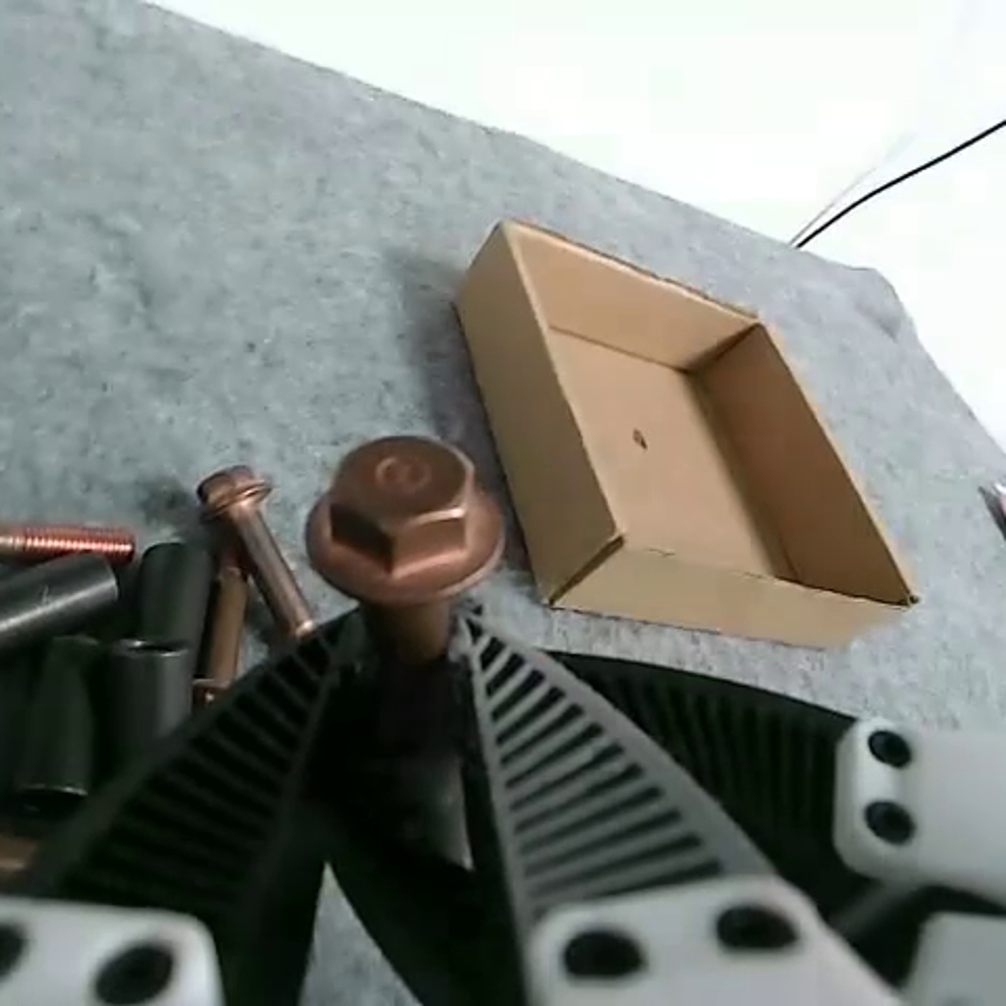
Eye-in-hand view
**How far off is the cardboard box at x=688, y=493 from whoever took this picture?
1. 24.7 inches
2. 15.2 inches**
2

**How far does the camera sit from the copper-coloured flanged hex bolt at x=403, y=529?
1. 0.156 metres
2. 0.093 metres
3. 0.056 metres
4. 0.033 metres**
2

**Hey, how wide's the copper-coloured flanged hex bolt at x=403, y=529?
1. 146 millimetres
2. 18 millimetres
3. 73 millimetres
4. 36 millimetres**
2

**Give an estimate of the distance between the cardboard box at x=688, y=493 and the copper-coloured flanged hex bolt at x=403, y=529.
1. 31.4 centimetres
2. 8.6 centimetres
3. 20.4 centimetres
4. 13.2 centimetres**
1

